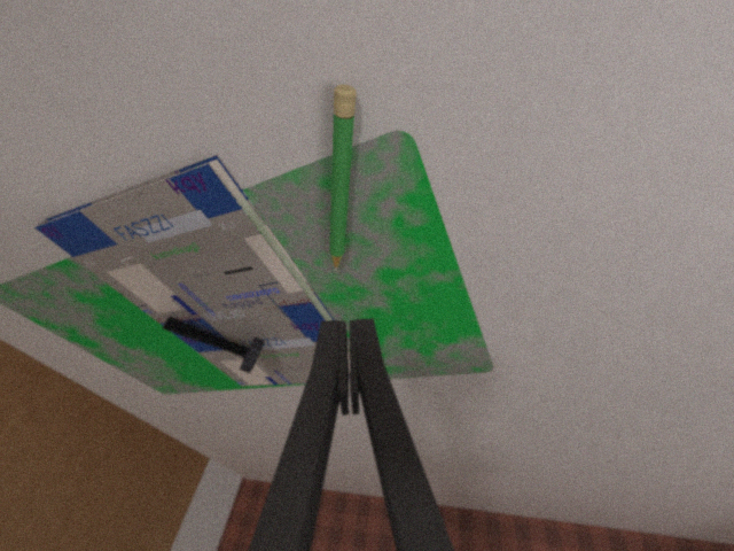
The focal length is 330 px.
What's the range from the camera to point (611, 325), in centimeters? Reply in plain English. Its depth is about 22.0 cm.
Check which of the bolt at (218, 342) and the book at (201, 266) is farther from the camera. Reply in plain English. That would be the bolt.
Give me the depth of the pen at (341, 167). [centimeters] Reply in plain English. That's 15.4 cm.
